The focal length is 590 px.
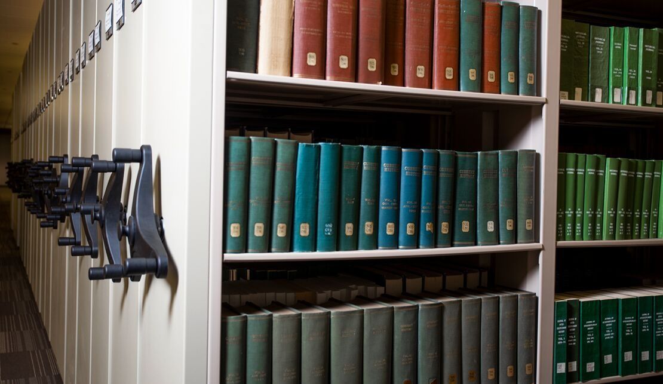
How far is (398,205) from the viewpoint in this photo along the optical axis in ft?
4.79

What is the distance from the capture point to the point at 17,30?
7.03 meters

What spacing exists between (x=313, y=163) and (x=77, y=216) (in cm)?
135

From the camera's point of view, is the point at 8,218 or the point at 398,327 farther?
the point at 8,218

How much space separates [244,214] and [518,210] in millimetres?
770

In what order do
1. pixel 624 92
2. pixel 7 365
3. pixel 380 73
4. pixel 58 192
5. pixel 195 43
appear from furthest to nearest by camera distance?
1. pixel 7 365
2. pixel 58 192
3. pixel 624 92
4. pixel 380 73
5. pixel 195 43

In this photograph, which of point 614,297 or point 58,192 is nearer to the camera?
point 614,297

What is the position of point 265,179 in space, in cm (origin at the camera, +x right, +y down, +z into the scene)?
(-15, -3, 129)

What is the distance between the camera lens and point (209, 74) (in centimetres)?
122

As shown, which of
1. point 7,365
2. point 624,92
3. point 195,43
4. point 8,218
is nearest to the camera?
point 195,43

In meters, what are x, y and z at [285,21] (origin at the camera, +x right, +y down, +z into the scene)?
(-0.11, -0.39, 1.33)

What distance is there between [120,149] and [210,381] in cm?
59

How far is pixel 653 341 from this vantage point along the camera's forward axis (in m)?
1.84

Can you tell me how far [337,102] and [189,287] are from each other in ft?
2.46

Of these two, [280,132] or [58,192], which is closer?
[280,132]

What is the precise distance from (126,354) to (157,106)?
2.50 feet

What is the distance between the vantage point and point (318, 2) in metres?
1.36

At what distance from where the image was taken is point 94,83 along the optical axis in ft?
7.52

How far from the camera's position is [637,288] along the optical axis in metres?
1.97

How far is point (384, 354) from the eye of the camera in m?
1.44

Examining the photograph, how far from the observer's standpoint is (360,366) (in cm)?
142

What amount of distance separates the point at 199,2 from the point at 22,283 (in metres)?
5.39

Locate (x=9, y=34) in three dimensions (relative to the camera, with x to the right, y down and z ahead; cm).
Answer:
(-399, -196, 729)
